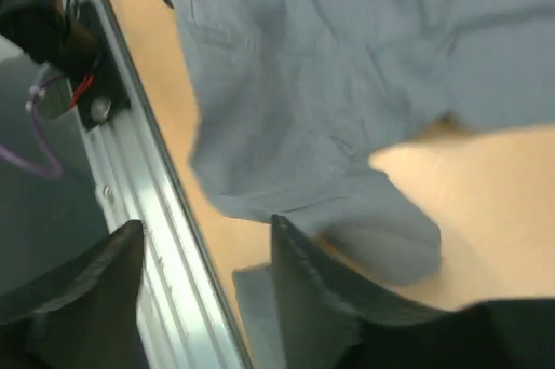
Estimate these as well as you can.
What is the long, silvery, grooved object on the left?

A metal rail

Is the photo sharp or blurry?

Blurry

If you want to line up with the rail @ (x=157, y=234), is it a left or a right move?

Left.

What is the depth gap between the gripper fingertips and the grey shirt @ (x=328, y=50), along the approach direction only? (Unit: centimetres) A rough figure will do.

28 centimetres.

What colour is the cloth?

The cloth is grey with a bluish tint.

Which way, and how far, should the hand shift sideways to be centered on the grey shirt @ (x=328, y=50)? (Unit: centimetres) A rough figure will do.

Right by 11 centimetres.

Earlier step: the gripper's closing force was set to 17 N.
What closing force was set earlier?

17 N

